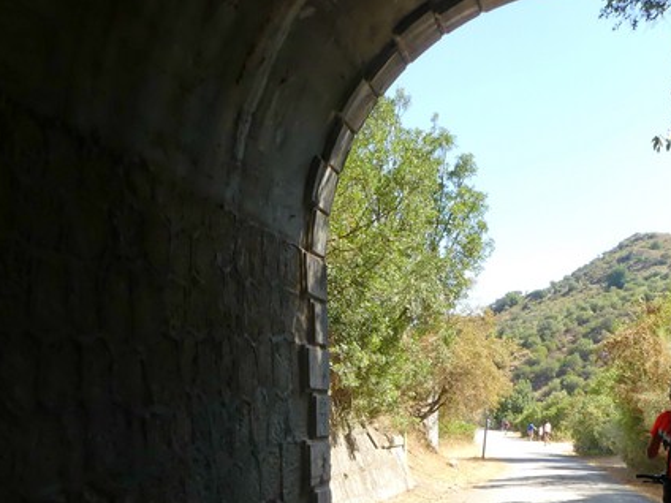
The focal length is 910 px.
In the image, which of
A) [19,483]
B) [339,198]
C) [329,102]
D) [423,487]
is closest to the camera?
[19,483]

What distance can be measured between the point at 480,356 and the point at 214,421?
21023mm

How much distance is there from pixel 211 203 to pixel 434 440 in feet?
80.6

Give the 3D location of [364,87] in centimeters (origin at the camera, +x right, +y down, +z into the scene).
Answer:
(26, -137, 773)

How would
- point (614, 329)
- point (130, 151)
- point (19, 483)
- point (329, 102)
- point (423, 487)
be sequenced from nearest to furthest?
point (19, 483)
point (130, 151)
point (329, 102)
point (423, 487)
point (614, 329)

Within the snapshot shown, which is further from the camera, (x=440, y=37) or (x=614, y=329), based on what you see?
(x=614, y=329)

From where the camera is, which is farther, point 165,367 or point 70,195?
point 165,367

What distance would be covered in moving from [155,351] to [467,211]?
56.2 feet

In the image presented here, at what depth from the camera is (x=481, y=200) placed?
2163 centimetres

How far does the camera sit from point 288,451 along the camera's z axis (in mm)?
6853

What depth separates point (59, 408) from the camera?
4032 millimetres

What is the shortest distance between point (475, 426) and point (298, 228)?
37320mm

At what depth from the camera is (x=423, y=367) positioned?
687 inches

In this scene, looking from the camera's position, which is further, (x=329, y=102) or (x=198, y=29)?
(x=329, y=102)

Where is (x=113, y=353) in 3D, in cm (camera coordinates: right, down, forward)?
(-107, 50, 452)

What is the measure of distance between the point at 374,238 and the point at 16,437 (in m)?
10.9

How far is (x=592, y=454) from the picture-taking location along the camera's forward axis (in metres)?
33.8

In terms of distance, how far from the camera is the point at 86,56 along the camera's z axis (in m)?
4.31

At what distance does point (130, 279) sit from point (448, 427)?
32540 mm

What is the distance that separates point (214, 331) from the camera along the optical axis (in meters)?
5.73

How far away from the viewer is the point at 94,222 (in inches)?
174

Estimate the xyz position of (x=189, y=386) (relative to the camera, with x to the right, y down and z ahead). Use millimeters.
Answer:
(-835, 782, 5299)

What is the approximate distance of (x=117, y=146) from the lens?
4690mm
